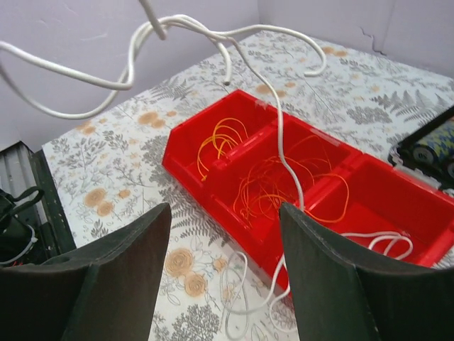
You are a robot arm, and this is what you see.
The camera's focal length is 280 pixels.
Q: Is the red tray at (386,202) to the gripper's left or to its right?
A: right
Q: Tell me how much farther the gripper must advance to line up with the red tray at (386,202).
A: 108 millimetres
